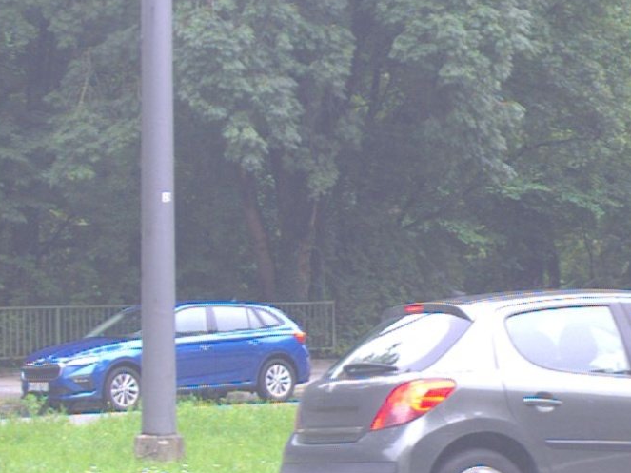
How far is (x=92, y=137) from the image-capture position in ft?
169

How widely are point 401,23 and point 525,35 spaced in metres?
4.85

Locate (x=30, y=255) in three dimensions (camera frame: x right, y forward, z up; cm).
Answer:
(-527, 6051, -35)

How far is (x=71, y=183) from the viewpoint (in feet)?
187

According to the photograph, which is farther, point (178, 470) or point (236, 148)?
point (236, 148)

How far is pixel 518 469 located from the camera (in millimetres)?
17331

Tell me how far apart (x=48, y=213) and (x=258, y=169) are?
535 centimetres

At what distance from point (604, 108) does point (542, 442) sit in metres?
41.5

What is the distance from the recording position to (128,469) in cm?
2174

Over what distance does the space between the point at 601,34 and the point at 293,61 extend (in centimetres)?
953

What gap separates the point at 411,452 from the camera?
56.7ft

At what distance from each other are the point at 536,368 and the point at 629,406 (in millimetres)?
1139

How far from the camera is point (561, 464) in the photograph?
17416 millimetres

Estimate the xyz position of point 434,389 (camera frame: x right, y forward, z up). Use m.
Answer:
(0.63, 17.23, -0.81)

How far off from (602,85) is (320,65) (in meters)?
7.96

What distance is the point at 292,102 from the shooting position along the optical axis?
49.6 m

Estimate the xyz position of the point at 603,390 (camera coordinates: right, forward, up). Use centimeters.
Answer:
(156, 1764, -83)

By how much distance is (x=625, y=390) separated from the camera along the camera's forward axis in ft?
57.8

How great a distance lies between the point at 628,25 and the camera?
59.1m
